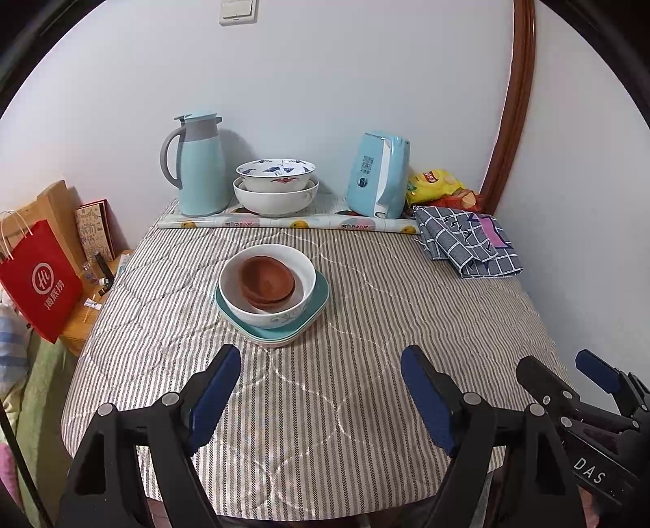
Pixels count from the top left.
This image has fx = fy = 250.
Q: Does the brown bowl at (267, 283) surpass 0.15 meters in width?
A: no
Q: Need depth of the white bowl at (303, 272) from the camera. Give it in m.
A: 0.33
